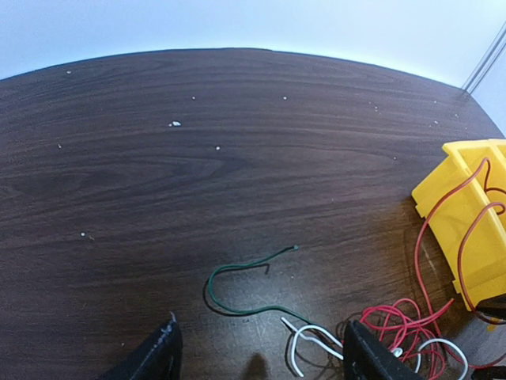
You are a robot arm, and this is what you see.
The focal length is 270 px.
<question>In this wrist-cam shot, is the yellow bin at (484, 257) on the left or the right side of the fingers? Answer in a sentence.</question>
<answer>For alignment with the yellow bin, the direction of travel is right.</answer>
<question>what's the forward distance to the yellow bin from the fingertips along the approach axis
Answer in a sentence.</question>
<answer>The yellow bin lies ahead of the gripper tips, along the gripper axis, by 0.076 metres.</answer>
